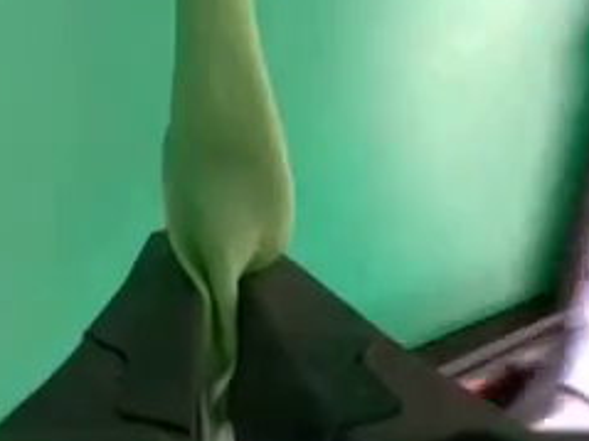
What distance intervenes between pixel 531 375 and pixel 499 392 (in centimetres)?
3.2

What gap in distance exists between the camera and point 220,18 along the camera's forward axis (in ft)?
0.33

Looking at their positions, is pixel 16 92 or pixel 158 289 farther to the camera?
pixel 16 92

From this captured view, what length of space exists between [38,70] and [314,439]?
0.19 m

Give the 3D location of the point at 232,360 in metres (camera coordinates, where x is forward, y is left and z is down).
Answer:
(0.097, 0.008, 0.017)

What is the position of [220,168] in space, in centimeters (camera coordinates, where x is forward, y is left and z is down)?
(10.4, 1.0, -0.7)

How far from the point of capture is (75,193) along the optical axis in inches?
10.12

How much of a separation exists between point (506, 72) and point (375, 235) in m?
0.10

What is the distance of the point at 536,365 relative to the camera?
0.52 metres

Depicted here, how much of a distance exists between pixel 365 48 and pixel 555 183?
0.19 m

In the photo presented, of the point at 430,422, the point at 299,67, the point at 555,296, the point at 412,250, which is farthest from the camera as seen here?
the point at 555,296

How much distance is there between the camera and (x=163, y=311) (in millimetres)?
80

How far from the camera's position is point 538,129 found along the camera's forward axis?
446 millimetres

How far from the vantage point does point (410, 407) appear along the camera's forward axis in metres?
0.07

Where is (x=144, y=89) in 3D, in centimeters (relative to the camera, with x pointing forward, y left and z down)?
(26.1, 5.0, -4.4)

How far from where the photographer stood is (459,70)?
380 millimetres

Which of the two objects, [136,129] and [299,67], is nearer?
[136,129]

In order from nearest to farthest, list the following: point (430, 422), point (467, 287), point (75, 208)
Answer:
point (430, 422) < point (75, 208) < point (467, 287)

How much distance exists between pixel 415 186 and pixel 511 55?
0.263ft

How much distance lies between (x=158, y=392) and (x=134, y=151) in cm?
21.1

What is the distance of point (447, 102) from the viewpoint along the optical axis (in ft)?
1.25

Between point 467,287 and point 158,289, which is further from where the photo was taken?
point 467,287

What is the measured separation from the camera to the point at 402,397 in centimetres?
6.8
